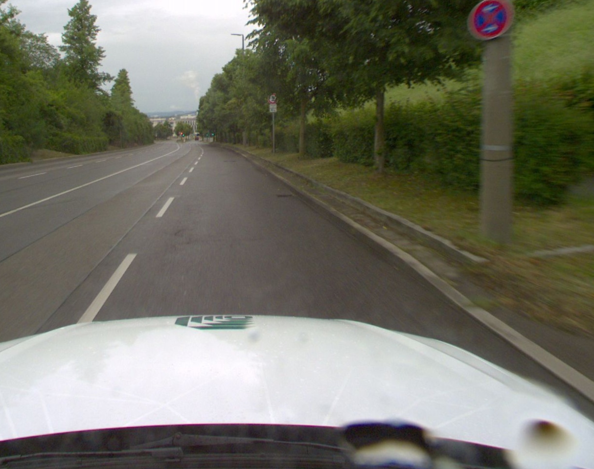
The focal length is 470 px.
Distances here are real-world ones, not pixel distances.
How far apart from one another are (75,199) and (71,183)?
14.2ft

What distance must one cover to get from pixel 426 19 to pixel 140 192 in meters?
8.27

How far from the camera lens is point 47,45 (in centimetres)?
5678

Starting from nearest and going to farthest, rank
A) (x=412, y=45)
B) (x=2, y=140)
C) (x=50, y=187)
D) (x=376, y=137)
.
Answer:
(x=412, y=45) < (x=376, y=137) < (x=50, y=187) < (x=2, y=140)

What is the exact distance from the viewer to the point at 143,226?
791 cm

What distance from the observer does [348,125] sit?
15165 millimetres

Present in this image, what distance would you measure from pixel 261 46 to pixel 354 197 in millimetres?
11470

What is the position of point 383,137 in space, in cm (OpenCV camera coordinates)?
(191, -222, 1122)

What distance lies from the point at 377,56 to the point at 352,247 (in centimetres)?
592

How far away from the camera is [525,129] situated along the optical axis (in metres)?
6.77

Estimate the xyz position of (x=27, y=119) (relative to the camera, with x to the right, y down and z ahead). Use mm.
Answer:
(-17623, -7147, 27705)

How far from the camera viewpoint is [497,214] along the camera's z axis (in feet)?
22.8

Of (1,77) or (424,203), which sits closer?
(424,203)

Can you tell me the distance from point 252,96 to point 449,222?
22.9m

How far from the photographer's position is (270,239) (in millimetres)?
7096

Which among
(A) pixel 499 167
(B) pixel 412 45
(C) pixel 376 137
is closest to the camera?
(A) pixel 499 167

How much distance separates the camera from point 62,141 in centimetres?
3508

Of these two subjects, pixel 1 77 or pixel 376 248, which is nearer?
pixel 376 248

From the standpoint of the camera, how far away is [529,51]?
66.0ft

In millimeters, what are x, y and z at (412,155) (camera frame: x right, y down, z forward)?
(2622, -1906, 11816)

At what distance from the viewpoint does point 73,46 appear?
4781 centimetres

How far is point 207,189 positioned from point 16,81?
24.8m

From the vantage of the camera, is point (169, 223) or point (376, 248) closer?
point (376, 248)
